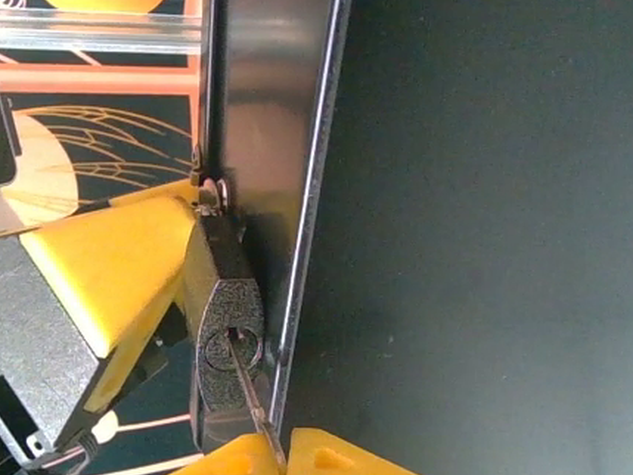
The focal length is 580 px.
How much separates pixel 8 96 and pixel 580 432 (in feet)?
2.743

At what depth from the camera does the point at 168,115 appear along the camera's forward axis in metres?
0.842

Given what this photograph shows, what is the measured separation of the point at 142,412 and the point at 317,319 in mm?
694

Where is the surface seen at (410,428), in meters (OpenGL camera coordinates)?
(0.022, -0.044, -0.136)

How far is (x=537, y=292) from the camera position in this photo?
0.124 meters

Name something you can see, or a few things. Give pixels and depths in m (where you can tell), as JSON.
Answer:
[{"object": "thin key", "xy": [250, 393]}, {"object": "padlock", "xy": [225, 335], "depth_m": 0.124}]

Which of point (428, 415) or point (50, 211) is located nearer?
point (428, 415)

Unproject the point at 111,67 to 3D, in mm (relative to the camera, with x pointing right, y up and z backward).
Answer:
(-301, 249, -835)

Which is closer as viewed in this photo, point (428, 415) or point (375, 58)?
point (375, 58)

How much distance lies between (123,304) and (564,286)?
3.78 inches

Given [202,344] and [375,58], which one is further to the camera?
[202,344]

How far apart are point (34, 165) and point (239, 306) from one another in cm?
75.4

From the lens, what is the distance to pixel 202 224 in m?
0.136

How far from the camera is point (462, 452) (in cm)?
14.9

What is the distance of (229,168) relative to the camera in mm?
138

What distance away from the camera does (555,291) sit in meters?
0.125

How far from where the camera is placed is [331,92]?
0.085m

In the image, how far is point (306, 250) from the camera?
0.327 feet
